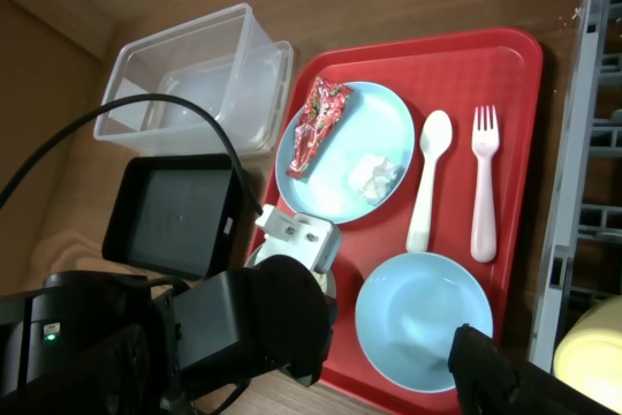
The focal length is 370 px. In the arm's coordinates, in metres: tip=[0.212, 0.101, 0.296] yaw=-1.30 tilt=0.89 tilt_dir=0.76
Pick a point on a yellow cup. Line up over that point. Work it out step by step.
Yellow cup: pixel (615, 353)
Spot straight below the gripper: (465, 339)
Offset right in the image ~ 0.091 m
Offset up in the image ~ -0.006 m
Image right, in the arm's axes = (cos(yaw), sin(yaw)) = (cos(-1.30), sin(-1.30)) = (0.267, -0.964)
Image up, in the arm's axes = (-sin(yaw), cos(yaw)) = (0.964, 0.267)
Move = offset right * image right + offset up * image up = 0.091 * (0.267, -0.964) + (-0.006) * (0.964, 0.267) = (0.019, -0.089) m
New position = tip + move = (0.212, 0.101) + (0.019, -0.089) = (0.231, 0.012) m
Length of the move = sqrt(0.019**2 + (-0.089)**2) = 0.091 m
Lined up to begin with (within 0.02 m)? 0.091 >= 0.02, so no
